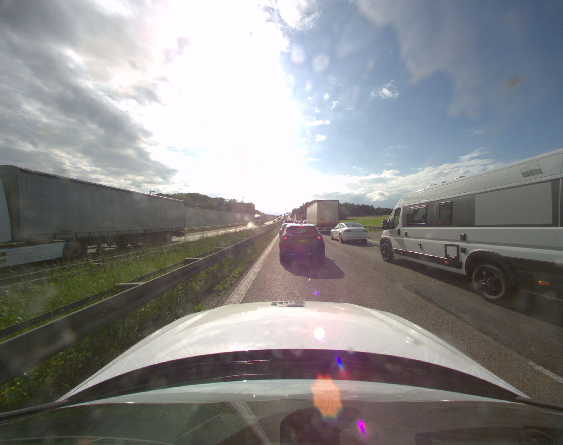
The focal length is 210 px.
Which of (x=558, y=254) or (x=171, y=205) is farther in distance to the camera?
(x=171, y=205)

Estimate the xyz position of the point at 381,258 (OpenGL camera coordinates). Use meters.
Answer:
(3.88, -1.50, -8.54)

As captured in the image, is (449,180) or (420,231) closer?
(449,180)

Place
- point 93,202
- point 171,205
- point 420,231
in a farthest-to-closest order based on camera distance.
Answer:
point 171,205, point 93,202, point 420,231

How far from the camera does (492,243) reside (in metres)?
3.79

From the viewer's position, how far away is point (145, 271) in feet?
12.0

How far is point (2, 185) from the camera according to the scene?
7916mm

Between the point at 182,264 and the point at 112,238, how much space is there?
12.3 m

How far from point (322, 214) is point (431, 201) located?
774 inches

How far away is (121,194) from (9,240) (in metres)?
6.16

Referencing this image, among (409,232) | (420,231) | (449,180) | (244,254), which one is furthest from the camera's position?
(244,254)

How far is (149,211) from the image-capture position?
16419mm

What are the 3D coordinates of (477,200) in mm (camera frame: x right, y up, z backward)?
(3728, 389, -4093)

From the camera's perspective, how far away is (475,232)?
4129mm

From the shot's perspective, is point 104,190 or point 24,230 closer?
point 24,230

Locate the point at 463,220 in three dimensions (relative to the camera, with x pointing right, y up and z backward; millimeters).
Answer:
(3666, 20, -4334)

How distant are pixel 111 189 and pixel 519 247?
57.0ft

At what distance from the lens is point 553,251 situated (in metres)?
2.93

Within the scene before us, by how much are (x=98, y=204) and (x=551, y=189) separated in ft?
55.2

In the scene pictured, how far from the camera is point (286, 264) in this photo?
298 inches

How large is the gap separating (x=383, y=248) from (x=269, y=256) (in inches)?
186

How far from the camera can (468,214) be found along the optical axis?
14.1 ft

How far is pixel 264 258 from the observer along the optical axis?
8837mm
